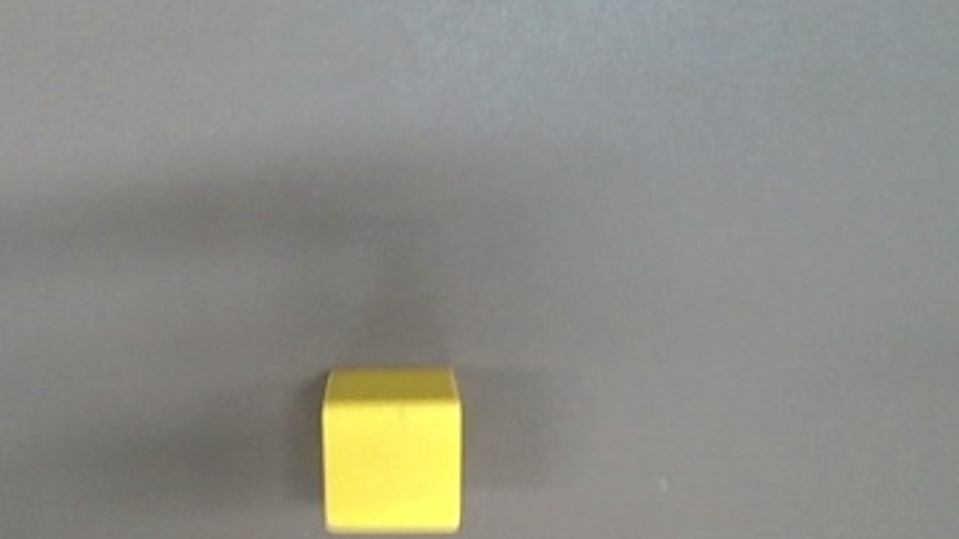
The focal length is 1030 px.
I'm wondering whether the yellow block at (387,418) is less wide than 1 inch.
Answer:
no
